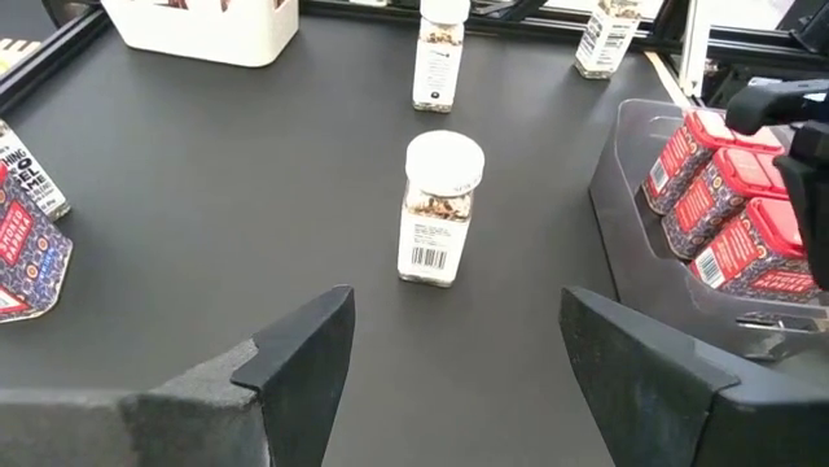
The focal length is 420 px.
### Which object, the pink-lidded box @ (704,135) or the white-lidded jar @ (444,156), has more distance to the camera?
The pink-lidded box is farther.

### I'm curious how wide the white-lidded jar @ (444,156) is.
I'd say 4.1 cm.

